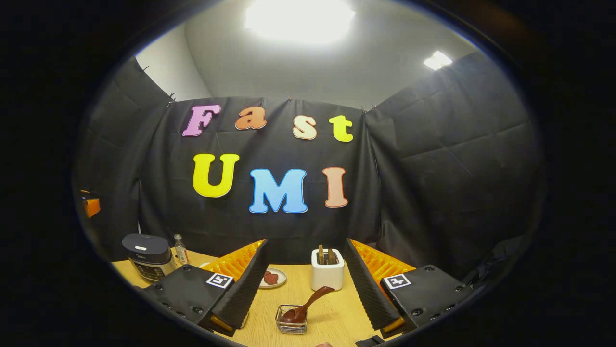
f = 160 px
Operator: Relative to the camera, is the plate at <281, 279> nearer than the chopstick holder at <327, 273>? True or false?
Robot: False
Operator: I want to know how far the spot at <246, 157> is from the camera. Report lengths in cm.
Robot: Measured from the camera, the spot at <246, 157> is 100.0 centimetres away.
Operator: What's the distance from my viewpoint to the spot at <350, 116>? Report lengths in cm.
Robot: The spot at <350, 116> has a depth from the camera of 138.0 centimetres.
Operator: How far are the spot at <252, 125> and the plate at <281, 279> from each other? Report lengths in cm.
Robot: The straight-line distance between the spot at <252, 125> and the plate at <281, 279> is 115.2 centimetres.
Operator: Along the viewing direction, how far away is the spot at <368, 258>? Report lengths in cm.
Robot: The spot at <368, 258> lies at roughly 10.3 centimetres from the camera.
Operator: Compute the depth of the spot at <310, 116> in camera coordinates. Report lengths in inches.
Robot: Looking through the camera, the spot at <310, 116> is about 49.6 inches away.
